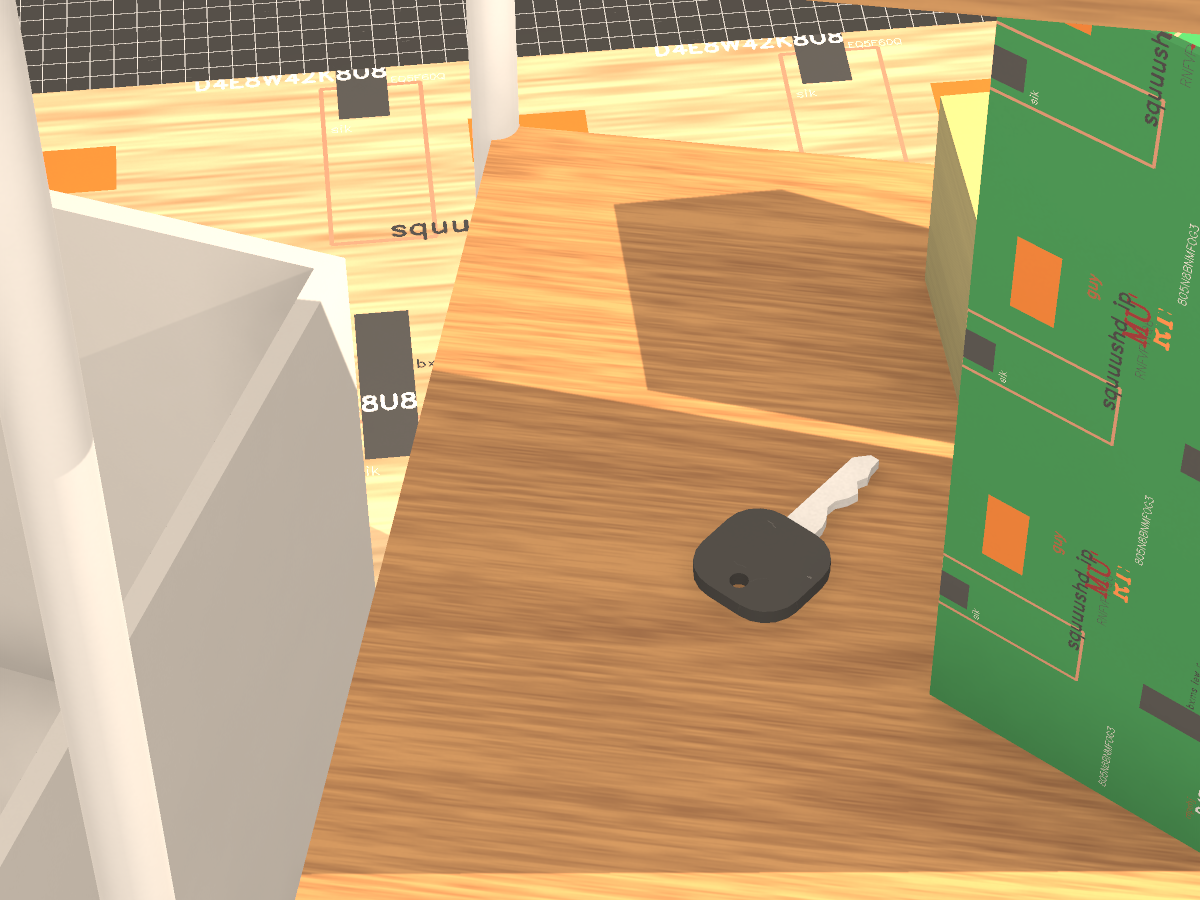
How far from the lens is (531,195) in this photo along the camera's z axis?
0.76 meters

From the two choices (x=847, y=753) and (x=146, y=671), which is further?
(x=146, y=671)

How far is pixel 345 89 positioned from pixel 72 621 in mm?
845

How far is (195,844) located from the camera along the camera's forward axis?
2.891 feet

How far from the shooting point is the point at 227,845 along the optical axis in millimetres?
908

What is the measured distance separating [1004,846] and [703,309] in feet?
0.52

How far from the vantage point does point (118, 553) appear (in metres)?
1.01

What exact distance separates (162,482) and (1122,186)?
0.49 metres

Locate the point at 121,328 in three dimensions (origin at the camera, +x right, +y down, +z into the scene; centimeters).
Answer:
(-13.5, -3.4, 93.0)

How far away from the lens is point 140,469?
973 mm

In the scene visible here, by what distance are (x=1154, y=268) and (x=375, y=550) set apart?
59.5 centimetres

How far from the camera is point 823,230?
75.1 cm

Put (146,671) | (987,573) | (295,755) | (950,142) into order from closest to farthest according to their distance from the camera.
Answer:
(987,573) < (950,142) < (146,671) < (295,755)

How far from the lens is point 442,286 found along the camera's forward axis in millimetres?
1196

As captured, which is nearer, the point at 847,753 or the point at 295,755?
the point at 847,753

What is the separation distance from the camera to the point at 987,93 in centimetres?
70.1

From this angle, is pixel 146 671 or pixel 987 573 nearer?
pixel 987 573

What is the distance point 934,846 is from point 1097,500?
85 millimetres

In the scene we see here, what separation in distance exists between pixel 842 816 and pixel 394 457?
1.702ft

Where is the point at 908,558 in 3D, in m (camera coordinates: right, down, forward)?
(0.064, 0.022, 0.683)

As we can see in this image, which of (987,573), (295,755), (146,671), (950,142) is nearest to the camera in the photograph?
(987,573)

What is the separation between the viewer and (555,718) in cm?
65.5

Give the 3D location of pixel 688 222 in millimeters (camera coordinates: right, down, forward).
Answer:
(20, -52, 753)
